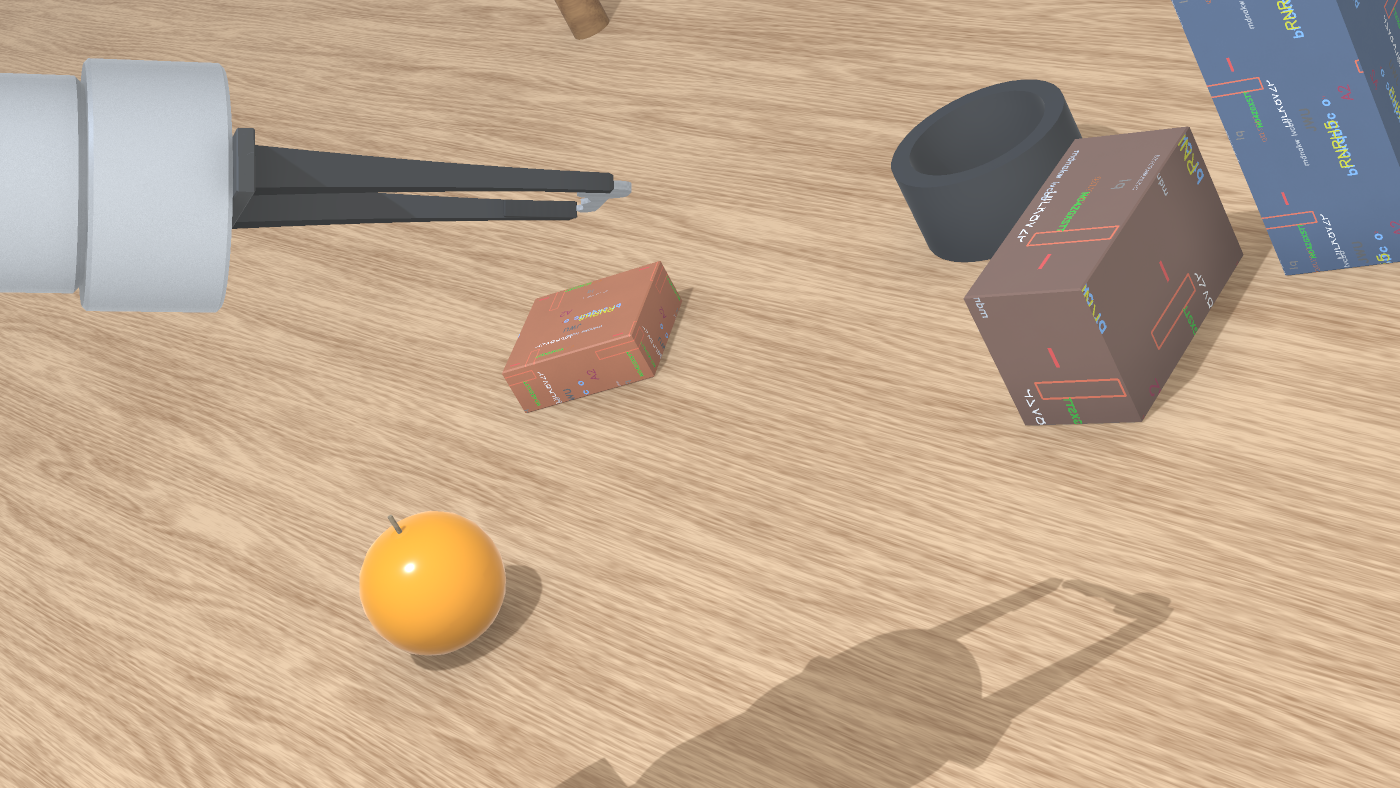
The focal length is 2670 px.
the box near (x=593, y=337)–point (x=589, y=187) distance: 0.529 m.
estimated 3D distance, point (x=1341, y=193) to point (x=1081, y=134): 0.266 m.
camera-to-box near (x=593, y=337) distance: 1.443 m.
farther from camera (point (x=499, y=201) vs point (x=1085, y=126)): Point (x=1085, y=126).
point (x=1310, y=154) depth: 1.190 m.
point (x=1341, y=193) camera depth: 1.196 m.
